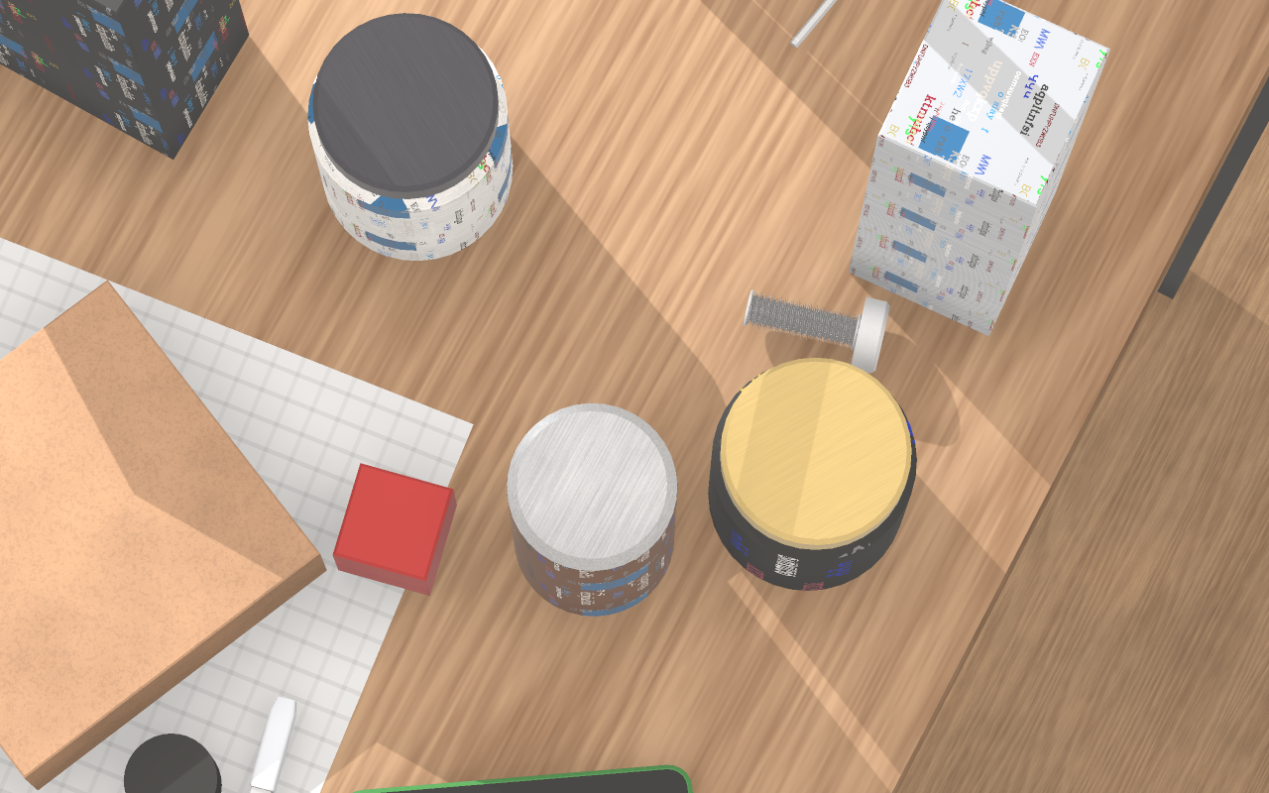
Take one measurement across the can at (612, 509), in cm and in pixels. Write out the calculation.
Actual span ≈ 6.4 cm
Edge pixels: (510, 509), (675, 509)
Span in pixels = 675 - 510 = 165 px
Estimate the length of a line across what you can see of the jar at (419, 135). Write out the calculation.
Actual span ≈ 7.8 cm
Edge pixels: (314, 147), (508, 126)
Span in pixels = √((508 - 314)² + (147 - 126)²) = 195 px
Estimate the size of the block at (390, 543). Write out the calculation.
Actual span ≈ 4.4 cm
Edge pixels: (380, 581), (409, 477)
Span in pixels = √((409 - 380)² + (581 - 477)²) = 108 px
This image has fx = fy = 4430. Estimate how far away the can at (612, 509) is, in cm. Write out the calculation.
Distance from the camera = focal length × actual span / span in pixels = 4430 × 6.4 / 165 = 171.8 cm
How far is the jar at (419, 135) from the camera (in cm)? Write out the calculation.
Distance from the camera = focal length × actual span / span in pixels = 4430 × 7.8 / 195 = 177.2 cm
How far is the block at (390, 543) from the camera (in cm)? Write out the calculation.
Distance from the camera = focal length × actual span / span in pixels = 4430 × 4.4 / 108 = 180.5 cm
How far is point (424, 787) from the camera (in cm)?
180.1
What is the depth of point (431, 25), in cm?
175.9
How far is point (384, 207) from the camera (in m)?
1.765
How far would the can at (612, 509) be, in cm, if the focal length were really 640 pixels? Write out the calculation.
Distance from the camera = focal length × actual span / span in pixels = 640 × 6.4 / 165 = 24.8 cm
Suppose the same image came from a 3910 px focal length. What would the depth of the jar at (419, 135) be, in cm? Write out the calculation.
Distance from the camera = focal length × actual span / span in pixels = 3910 × 7.8 / 195 = 156.4 cm
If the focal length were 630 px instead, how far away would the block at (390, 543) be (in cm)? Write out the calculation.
Distance from the camera = focal length × actual span / span in pixels = 630 × 4.4 / 108 = 25.7 cm
